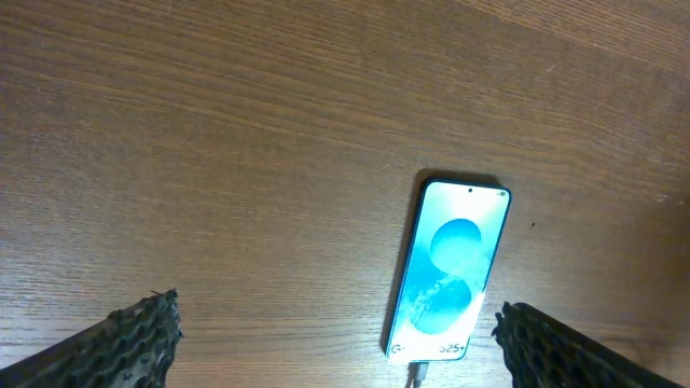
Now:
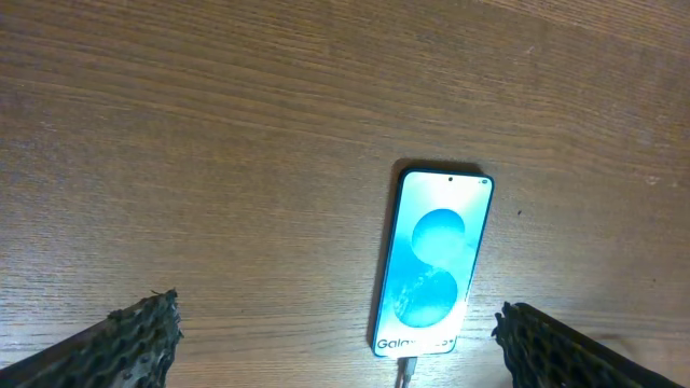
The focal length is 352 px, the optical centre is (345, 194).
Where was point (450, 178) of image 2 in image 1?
[469, 189]
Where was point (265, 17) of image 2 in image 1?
[302, 27]
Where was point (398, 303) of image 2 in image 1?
[413, 309]
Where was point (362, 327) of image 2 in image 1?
[377, 331]
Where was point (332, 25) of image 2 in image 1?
[365, 37]
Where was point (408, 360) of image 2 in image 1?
[419, 365]
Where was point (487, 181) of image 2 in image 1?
[505, 193]
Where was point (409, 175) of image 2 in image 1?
[431, 185]
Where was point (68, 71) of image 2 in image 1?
[110, 72]
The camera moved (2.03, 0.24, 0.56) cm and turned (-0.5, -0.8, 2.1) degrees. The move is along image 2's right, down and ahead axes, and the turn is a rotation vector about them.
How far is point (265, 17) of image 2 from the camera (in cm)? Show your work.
Same point in image 1: (302, 27)
Lens distortion: small
Corrected for the turn = (302, 27) rotated by (0.5, 0.8, -2.1) degrees = (301, 25)
Shift in x = 301 - 265 = 36 px
Pixels from centre = 301 - 345 = -44 px
Depth = (focal length · move right - pixels from centre · move ahead) / shift = (352 · 2.03 - (-44) · 0.56) / 36 = (714.56 - (-24.64)) / 36 = 739.2 / 36 = 20.5 cm
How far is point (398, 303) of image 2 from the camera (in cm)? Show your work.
Same point in image 1: (413, 309)
Lens distortion: small
Corrected for the turn = (413, 309) rotated by (0.5, 0.8, -2.1) degrees = (422, 303)
Shift in x = 422 - 398 = 24 px
Pixels from centre = 422 - 345 = 77 px
Depth = (focal length · move right - pixels from centre · move ahead) / shift = (352 · 2.03 - 77 · 0.56) / 24 = (714.56 - 43.12) / 24 = 671.44 / 24 = 28.0 cm
